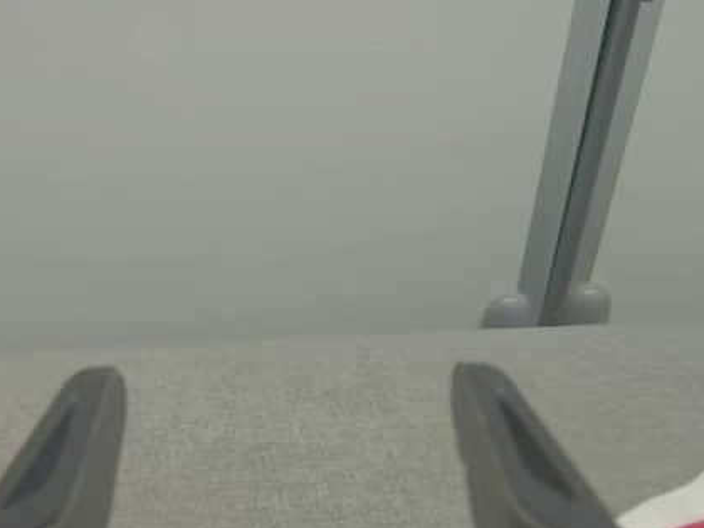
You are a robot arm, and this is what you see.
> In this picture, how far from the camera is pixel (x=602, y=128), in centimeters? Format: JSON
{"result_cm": 66.4}
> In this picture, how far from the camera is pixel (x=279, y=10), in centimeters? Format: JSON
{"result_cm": 55.4}
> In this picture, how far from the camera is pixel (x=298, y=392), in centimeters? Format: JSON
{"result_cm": 31.3}
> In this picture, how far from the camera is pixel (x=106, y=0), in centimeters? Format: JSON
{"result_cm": 52.3}
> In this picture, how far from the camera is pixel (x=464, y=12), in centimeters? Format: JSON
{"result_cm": 58.6}
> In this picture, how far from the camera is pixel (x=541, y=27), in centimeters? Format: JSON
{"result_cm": 60.7}
